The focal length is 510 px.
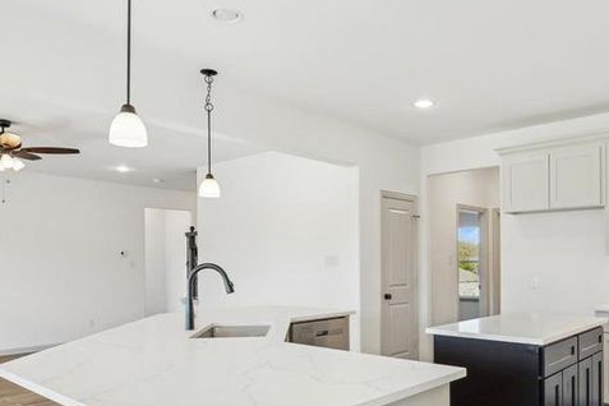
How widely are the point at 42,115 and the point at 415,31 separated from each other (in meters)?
3.88

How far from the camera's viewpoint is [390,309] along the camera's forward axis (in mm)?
5700

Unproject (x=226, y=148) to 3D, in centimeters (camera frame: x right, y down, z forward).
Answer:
(-92, -63, 660)

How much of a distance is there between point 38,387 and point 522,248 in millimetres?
4703

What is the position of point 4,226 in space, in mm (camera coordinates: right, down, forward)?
(-4471, 422, 8300)

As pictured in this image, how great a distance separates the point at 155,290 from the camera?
11231 mm

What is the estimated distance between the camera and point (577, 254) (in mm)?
4700

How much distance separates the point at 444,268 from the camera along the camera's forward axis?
650 cm

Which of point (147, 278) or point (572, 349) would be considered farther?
point (147, 278)

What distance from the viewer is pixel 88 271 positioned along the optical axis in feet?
29.9

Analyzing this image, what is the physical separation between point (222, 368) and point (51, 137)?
546cm

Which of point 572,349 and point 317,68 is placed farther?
point 317,68

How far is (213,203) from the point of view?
762cm

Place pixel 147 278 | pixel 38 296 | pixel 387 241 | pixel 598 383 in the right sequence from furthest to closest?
pixel 147 278 → pixel 38 296 → pixel 387 241 → pixel 598 383

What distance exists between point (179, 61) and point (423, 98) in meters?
2.02

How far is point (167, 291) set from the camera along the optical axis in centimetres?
1147

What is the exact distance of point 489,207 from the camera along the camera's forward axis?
7.52 metres

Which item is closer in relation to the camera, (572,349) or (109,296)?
(572,349)

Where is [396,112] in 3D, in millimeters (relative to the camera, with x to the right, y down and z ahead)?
(900, -836, 4944)

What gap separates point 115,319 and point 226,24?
24.8 ft

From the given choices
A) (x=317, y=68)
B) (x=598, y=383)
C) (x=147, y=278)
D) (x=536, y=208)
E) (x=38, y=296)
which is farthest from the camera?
(x=147, y=278)

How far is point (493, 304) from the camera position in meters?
7.44

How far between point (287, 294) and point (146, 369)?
15.0 feet
